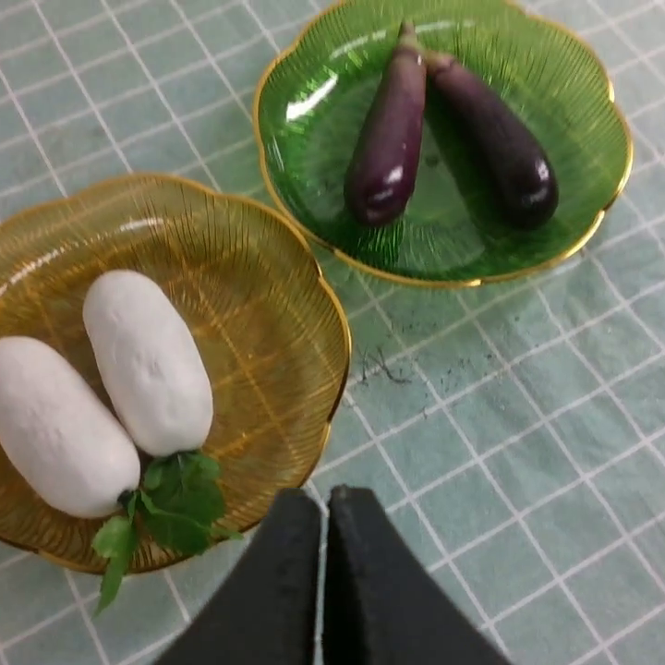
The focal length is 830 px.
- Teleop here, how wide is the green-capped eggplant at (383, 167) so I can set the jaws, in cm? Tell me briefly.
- Something like 3.9 cm.
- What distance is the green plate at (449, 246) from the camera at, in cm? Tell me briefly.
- Around 55.9 cm.
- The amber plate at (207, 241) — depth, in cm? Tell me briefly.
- Depth: 54.8 cm.
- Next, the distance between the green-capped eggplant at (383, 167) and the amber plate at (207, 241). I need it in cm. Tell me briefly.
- Around 12.4 cm, point to point.
